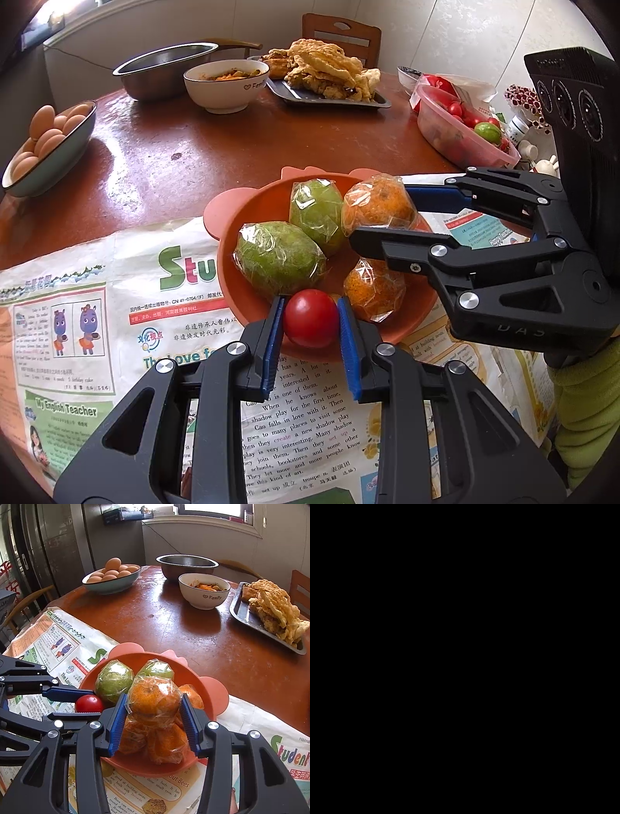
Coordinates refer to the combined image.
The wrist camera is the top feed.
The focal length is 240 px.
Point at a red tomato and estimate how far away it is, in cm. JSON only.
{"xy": [311, 318], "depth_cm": 10.4}
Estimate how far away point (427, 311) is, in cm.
13.4
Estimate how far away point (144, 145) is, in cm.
20.9
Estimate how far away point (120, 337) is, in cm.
10.9
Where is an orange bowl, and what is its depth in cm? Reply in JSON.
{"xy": [245, 286], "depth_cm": 12.9}
